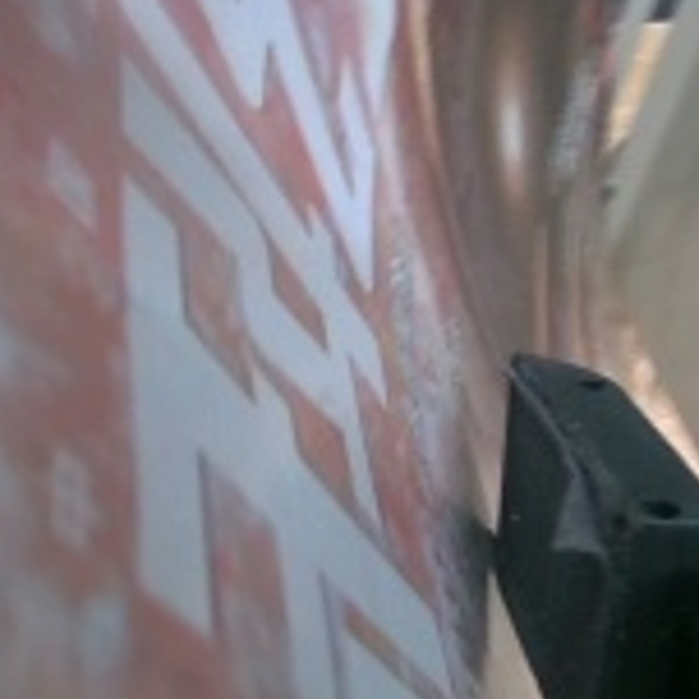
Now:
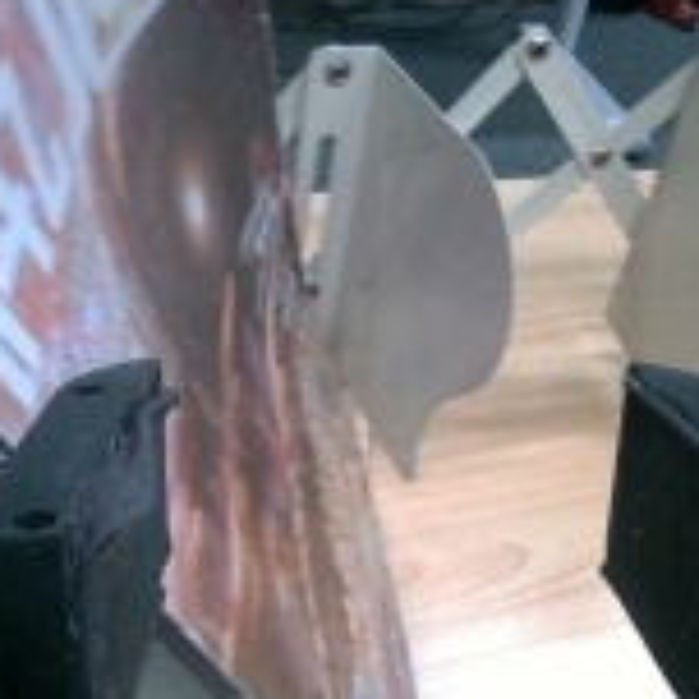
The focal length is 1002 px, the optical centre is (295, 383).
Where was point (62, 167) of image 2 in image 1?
[357, 132]
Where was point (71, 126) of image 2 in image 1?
[368, 45]
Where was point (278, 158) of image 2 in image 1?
[605, 22]
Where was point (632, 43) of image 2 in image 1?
out of view
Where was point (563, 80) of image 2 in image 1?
out of view
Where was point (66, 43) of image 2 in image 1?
out of view
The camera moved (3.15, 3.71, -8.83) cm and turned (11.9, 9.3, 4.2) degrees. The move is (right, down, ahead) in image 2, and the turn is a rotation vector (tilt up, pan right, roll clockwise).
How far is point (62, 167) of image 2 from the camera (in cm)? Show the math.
Match in image 1: (357, 132)
Lens distortion: small
Without the rotation = (357, 132) rotated by (-11.9, -9.3, -4.2) degrees = (183, 347)
Shift in y = 347 − 167 = 180 px
Pixels from centre = 347 − 383 = -36 px
Depth = (focal length × move down − pixels from centre × move ahead) ÷ shift = (1002 × 3.71 − (-36) × (-8.83)) ÷ 180 = (3717.42 − 317.88) ÷ 180 = 3399.54 ÷ 180 = 18.9 cm
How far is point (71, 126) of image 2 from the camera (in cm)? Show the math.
Match in image 1: (368, 45)
Lens distortion: small
Without the rotation = (368, 45) rotated by (-11.9, -9.3, -4.2) degrees = (188, 266)
Shift in y = 266 − 126 = 140 px
Pixels from centre = 266 − 383 = -117 px
Depth = (focal length × move down − pixels from centre × move ahead) ÷ shift = (1002 × 3.71 − (-117) × (-8.83)) ÷ 140 = (3717.42 − 1033.11) ÷ 140 = 2684.31 ÷ 140 = 19.2 cm
